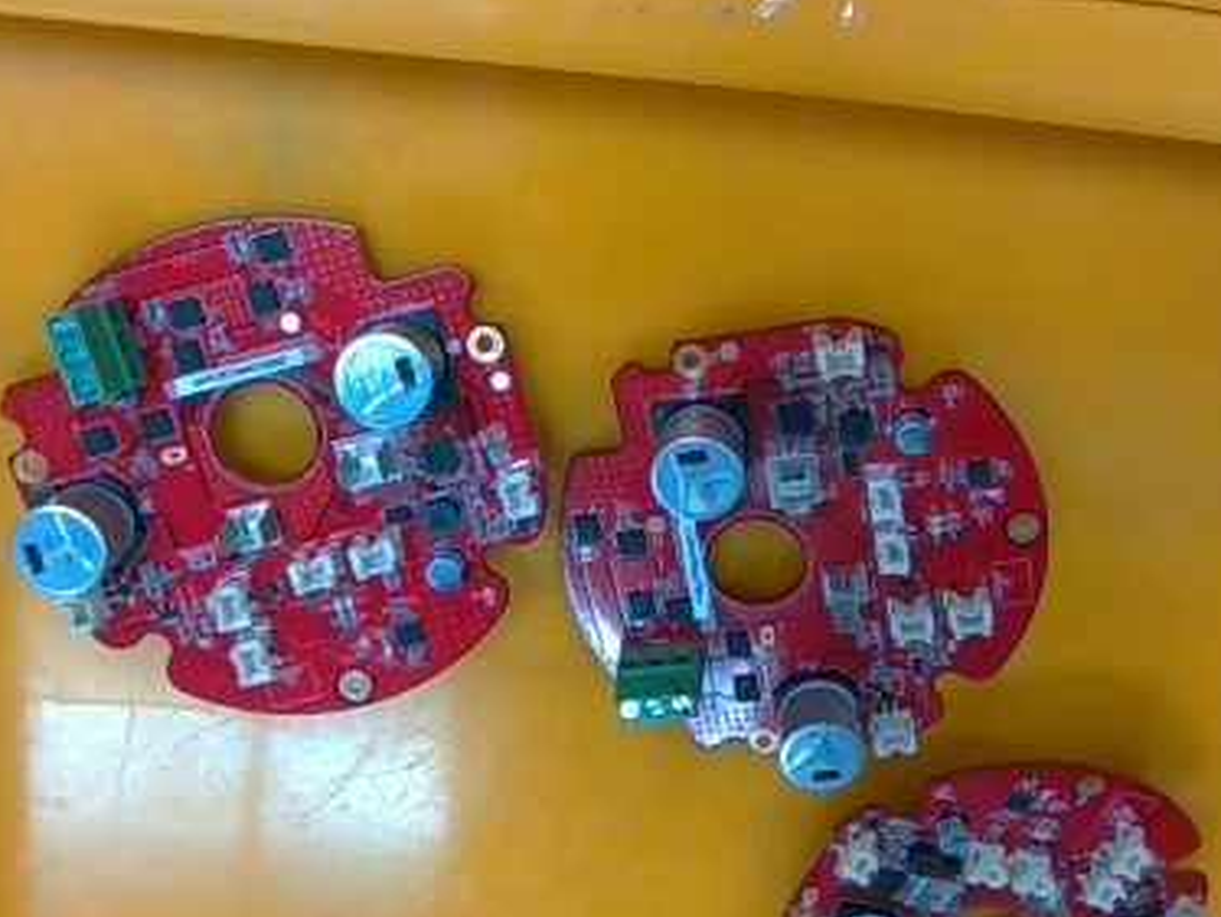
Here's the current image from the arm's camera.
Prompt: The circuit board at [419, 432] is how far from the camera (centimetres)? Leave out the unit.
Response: 22.8

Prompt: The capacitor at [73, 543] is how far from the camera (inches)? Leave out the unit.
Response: 8.5

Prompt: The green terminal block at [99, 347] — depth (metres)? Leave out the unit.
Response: 0.216

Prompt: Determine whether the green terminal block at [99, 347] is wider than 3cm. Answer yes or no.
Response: No.

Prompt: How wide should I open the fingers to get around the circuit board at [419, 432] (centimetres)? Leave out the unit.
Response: 9.4

